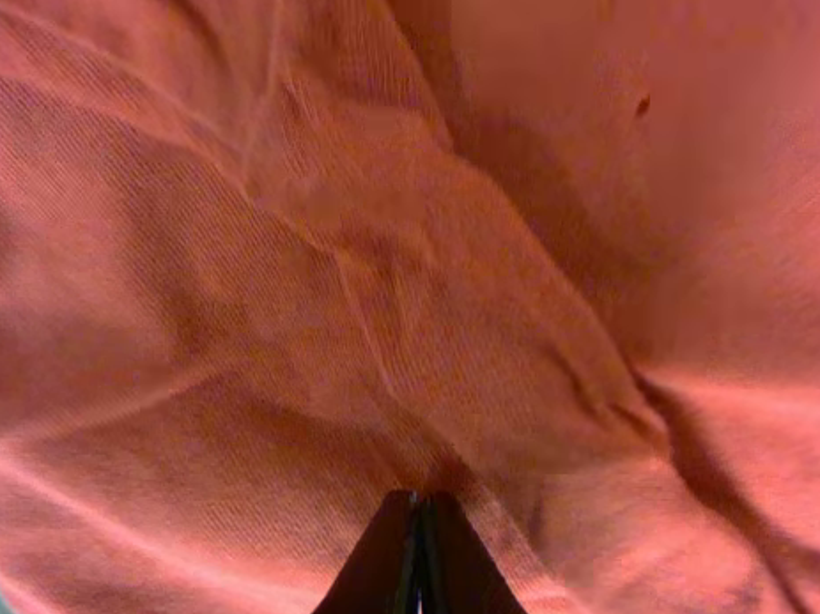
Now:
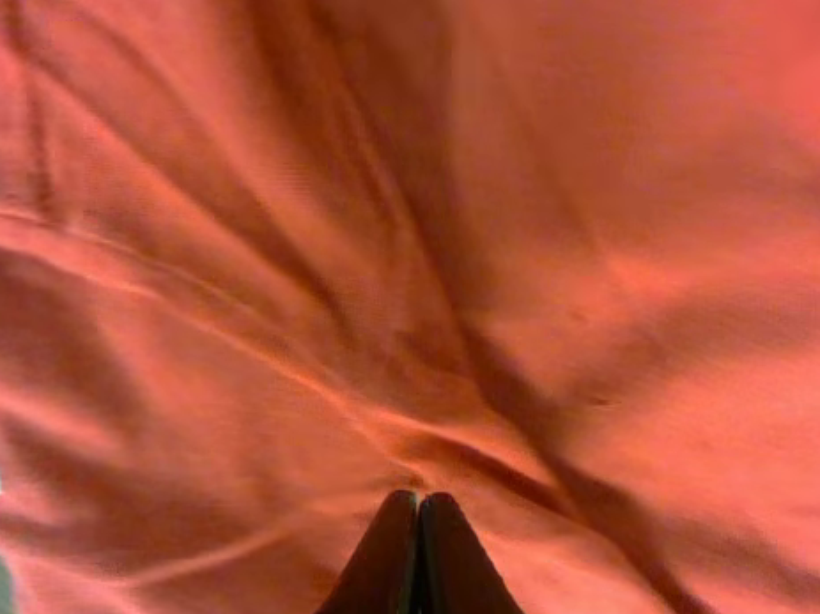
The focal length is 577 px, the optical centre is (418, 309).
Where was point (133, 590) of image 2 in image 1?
[21, 452]
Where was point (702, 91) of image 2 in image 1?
out of view
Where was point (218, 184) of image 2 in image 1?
out of view
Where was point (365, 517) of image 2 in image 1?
[313, 334]
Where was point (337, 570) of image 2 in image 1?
[289, 410]
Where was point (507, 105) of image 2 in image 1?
out of view
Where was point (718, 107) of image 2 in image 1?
out of view
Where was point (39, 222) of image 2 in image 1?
out of view
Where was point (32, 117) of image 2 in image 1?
out of view
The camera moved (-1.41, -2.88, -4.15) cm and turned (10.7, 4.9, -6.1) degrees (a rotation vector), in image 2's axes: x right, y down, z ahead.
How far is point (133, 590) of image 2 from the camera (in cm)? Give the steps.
Match in image 1: (21, 452)
Lens distortion: small
Without the rotation = (21, 452) rotated by (-10.7, -4.9, 6.1) degrees = (-107, 535)
Disparity in x = -107 − 133 = -240 px
Pixels from centre = -107 − 418 = -525 px
Depth = (focal length × move right − pixels from centre × move ahead) / disparity = (577 × (-1.41) − (-525) × (-4.15)) / (-240) = (-813.57 − 2178.75) / (-240) = -2992.32 / (-240) = 12.5 cm
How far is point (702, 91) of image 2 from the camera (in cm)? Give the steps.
Match in image 1: out of view, so can't triangulate
Depth ≈ 11.8 cm
